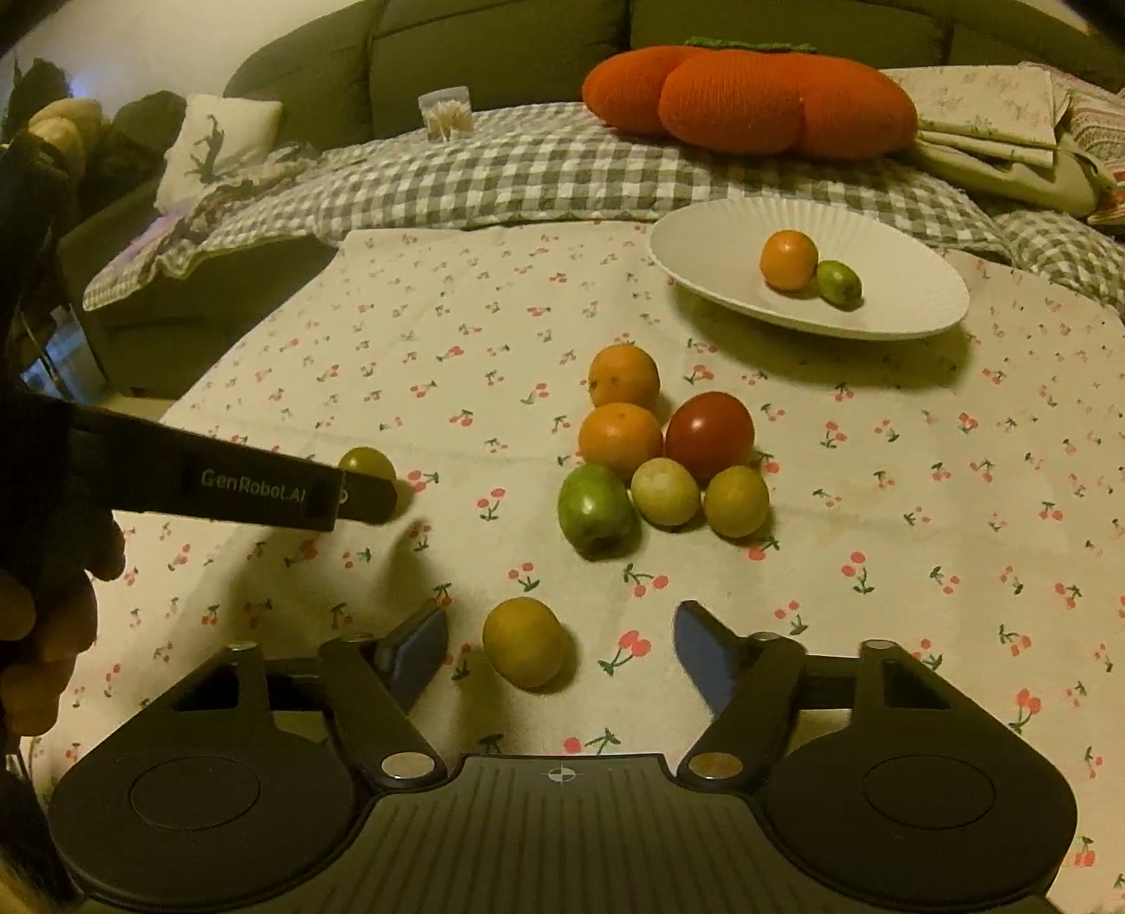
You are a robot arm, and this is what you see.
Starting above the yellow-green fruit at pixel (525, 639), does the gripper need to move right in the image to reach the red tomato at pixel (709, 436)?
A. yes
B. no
A
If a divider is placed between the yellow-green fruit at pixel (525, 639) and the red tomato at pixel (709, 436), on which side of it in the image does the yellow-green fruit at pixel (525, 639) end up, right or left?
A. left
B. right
A
